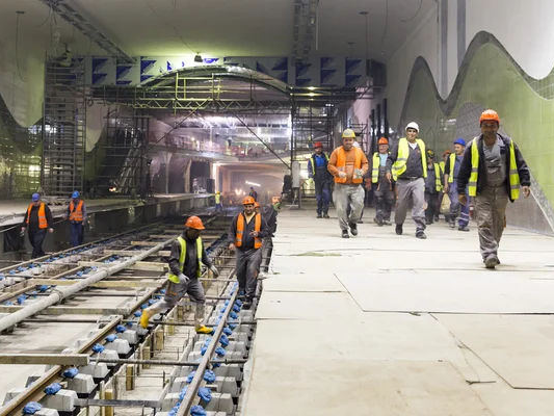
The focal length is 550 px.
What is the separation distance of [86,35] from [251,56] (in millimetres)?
6513

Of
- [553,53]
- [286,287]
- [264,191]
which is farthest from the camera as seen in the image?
[264,191]

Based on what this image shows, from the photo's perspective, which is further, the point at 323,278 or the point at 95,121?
the point at 95,121

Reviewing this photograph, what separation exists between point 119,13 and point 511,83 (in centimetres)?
1227

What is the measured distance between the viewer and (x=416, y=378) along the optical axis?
2.25 m

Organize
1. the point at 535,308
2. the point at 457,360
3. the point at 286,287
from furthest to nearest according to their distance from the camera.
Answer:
1. the point at 286,287
2. the point at 535,308
3. the point at 457,360

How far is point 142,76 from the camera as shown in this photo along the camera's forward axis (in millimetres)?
22183

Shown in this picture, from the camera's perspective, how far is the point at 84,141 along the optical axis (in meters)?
21.1

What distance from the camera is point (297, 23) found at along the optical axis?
56.3 ft

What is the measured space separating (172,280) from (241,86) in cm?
2142

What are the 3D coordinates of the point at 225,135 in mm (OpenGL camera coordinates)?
(-4328, 6023, -46044)

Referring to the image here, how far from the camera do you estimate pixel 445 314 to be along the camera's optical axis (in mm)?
3297

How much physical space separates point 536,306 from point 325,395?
203cm

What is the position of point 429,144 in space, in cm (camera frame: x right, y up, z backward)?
(422, 176, -1515)

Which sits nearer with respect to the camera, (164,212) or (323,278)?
(323,278)

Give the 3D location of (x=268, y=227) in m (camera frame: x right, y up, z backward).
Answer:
(-0.11, -0.26, -7.48)

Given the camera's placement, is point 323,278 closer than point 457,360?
No

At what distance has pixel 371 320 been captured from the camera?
3.18 meters

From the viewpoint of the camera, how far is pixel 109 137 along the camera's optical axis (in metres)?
27.2

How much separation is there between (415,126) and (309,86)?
1395 cm

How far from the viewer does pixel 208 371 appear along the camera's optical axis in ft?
11.1

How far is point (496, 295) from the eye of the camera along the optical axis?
12.6 feet

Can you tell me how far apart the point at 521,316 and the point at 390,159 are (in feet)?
16.5
